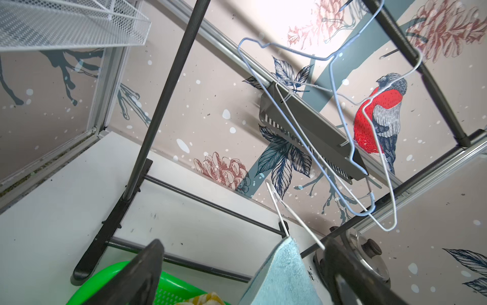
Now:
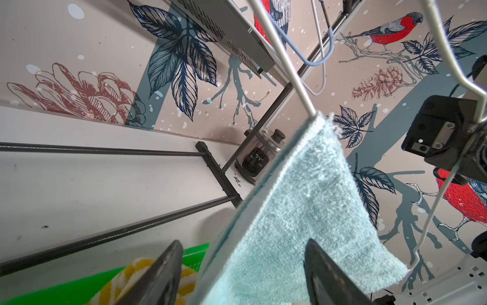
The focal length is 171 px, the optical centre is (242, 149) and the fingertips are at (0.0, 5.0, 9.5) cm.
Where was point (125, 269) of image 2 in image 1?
[207, 294]
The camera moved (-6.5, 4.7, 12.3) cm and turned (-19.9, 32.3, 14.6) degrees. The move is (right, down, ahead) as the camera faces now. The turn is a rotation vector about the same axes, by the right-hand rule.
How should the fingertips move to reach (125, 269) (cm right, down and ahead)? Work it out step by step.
In image 1: (207, 294)
Lens distortion: small, but non-square pixels can throw off triangulation
Depth ≈ 15.3 cm
Right of the camera ≈ -10.4 cm
Down from the camera ≈ 10.0 cm
From the fingertips = (right, down, depth) − fingertips = (-10.4, 10.0, 15.3) − (0.0, 5.0, 9.5) = (-10.4, 5.0, 5.8) cm
Would closing now pinch that exact spot? no
